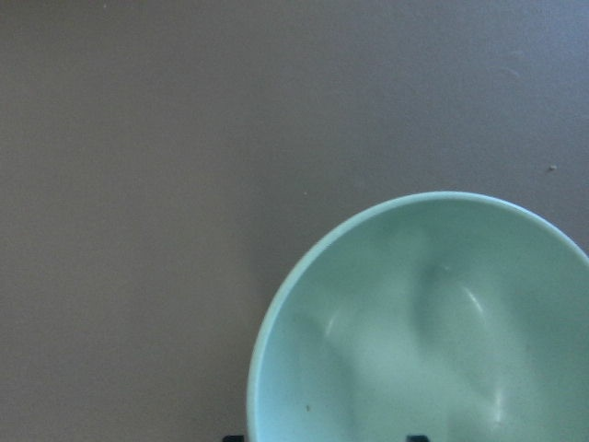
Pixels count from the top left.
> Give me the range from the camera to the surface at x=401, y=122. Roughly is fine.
20 cm.
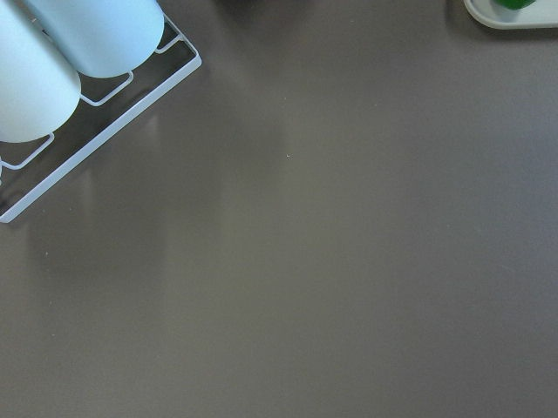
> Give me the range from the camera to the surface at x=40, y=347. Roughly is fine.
34 cm.
